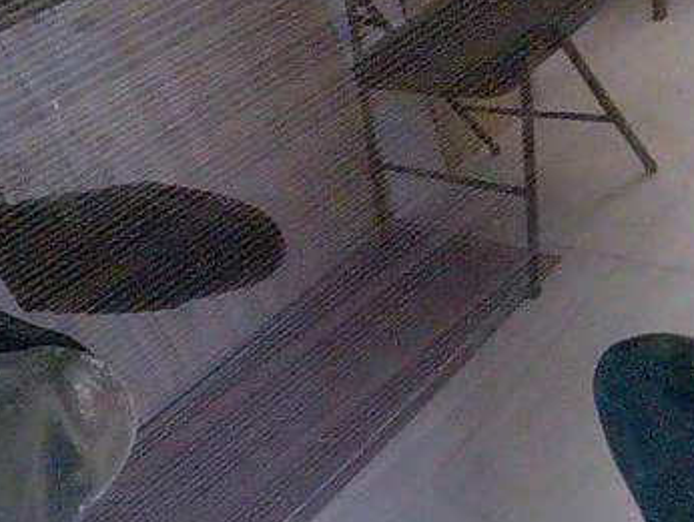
**Which has the larger depth value, the point at (416,394) or the point at (690,502)? Answer in a sentence.**
Out of the point at (416,394) and the point at (690,502), the one further from the camera is the point at (416,394).

**Depth to the point at (642,366), please. (in mm) Answer in a sentence.**
The point at (642,366) has a depth from the camera of 96 mm.

**Hey, which is nearer the camera, the point at (19,488) or the point at (339,508)? Answer in a sentence.**
From the camera's viewpoint, the closer of the point at (19,488) and the point at (339,508) is the point at (19,488).

**How far back from the lens is the point at (690,396)? (in mm) Answer in a sentence.**
From the lens, the point at (690,396) is about 90 mm away.

**What's the depth of the point at (672,438) in this frame? (in mm) Answer in a sentence.**
The depth of the point at (672,438) is 85 mm.

